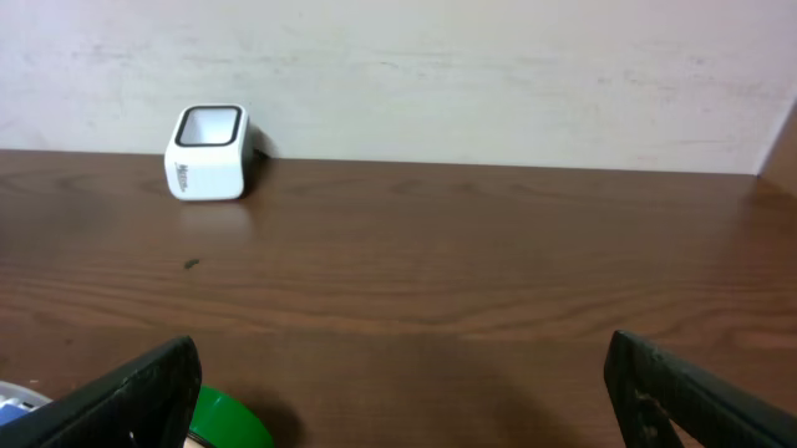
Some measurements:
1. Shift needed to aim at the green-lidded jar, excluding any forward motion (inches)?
3.2 inches to the left, 3.8 inches down.
